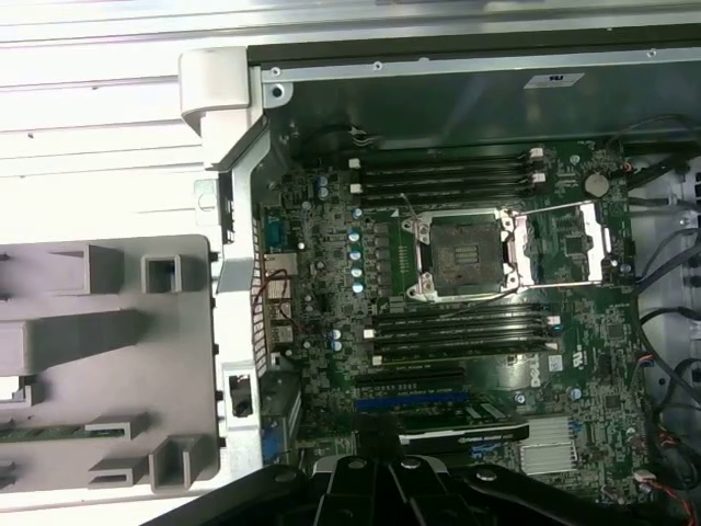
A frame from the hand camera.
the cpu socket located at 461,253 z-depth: 360 mm.
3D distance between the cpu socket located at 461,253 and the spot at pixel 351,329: 111 mm.
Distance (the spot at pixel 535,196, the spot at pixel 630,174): 94 mm.
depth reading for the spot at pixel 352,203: 358 mm.
